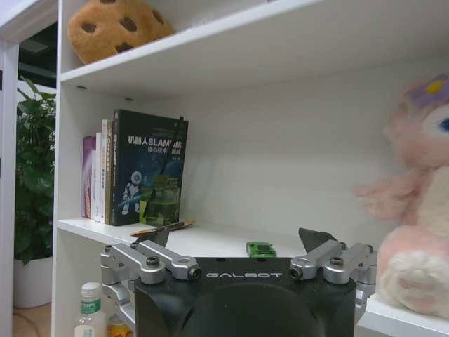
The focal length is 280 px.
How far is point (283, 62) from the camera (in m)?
0.47
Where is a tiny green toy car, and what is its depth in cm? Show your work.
Pixel: (260, 248)
Edge pixels: (246, 249), (274, 249)
Size in the image = 274 - 246 = 28 px
Physical size ~ 4.1 cm
Depth = focal length * physical size / size in the image = 280 * 4.1 / 28 = 41.0 cm
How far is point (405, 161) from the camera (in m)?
0.37
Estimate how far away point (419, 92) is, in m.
0.37
